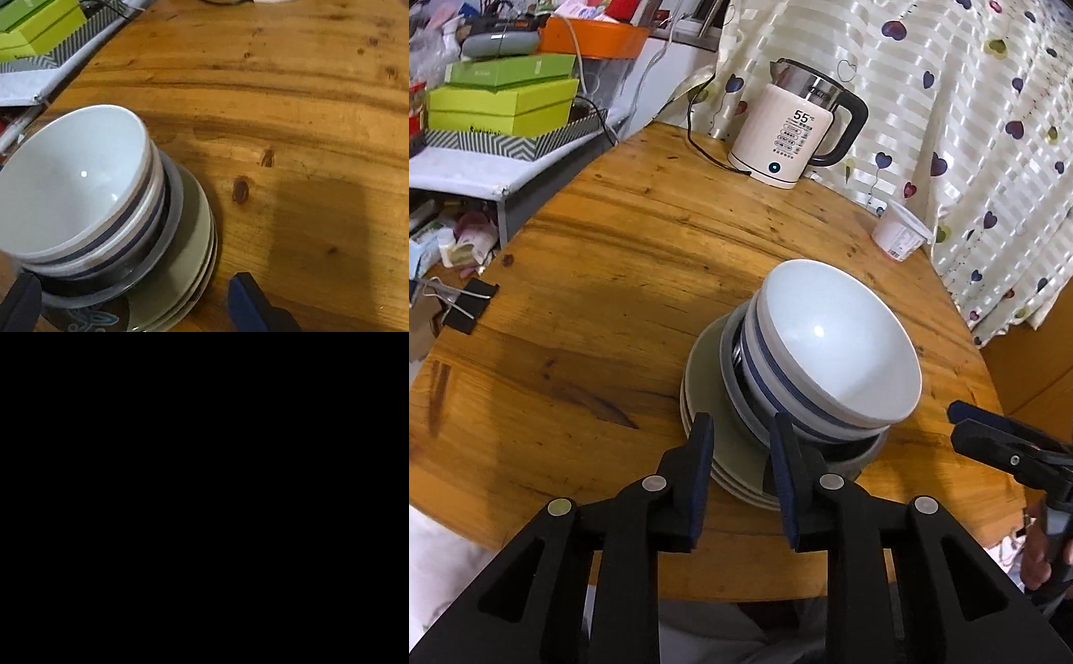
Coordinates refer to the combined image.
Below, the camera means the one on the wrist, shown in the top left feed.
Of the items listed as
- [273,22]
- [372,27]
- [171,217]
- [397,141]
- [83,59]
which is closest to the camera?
[171,217]

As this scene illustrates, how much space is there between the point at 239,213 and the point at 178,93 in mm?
179

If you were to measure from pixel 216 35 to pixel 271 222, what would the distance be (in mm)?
305

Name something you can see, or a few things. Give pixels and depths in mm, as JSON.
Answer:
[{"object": "plates", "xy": [184, 254], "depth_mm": 191}]

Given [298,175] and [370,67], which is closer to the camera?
[298,175]

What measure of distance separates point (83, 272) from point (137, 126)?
8.5cm

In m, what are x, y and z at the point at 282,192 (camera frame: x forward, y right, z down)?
(0.241, 0.061, 0.019)

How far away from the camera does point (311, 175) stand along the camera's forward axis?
245mm

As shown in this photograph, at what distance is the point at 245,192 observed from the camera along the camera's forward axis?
250 mm

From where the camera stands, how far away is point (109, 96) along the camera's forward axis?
399mm

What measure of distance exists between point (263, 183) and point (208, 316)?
0.360ft

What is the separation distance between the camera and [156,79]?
0.39 metres

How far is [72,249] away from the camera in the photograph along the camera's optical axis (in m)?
0.14

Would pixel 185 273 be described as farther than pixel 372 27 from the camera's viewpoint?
No

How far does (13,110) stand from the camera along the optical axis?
3.220 ft

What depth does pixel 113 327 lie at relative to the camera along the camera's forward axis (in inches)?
6.59

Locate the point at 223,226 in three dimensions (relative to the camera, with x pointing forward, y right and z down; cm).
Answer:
(23.5, 1.5, 4.4)

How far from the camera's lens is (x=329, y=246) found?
204 mm
